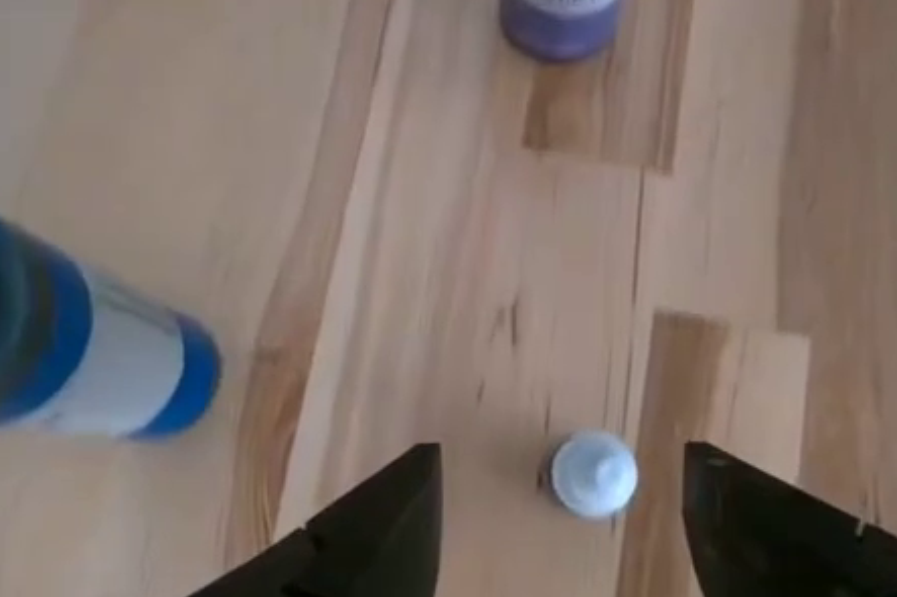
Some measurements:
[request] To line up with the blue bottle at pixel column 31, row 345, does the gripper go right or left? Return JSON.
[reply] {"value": "left"}
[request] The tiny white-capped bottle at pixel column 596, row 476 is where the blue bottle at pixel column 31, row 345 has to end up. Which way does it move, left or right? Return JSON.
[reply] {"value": "right"}
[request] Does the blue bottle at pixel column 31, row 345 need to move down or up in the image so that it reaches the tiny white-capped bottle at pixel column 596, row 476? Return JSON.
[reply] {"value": "down"}
